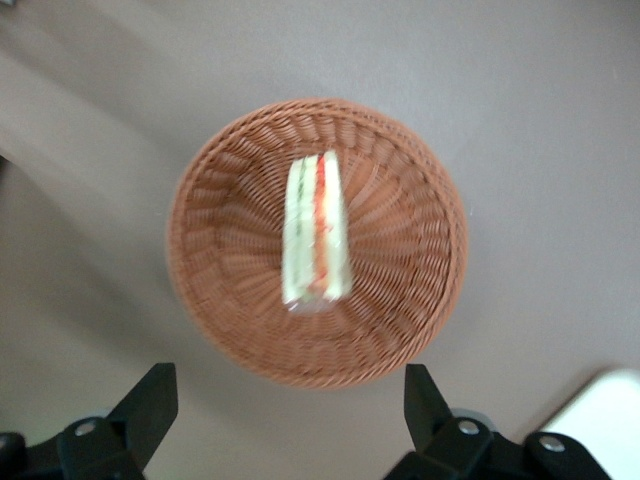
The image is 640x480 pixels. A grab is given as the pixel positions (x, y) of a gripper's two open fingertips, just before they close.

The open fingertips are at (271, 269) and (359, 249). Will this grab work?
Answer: Yes

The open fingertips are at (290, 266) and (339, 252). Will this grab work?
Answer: No

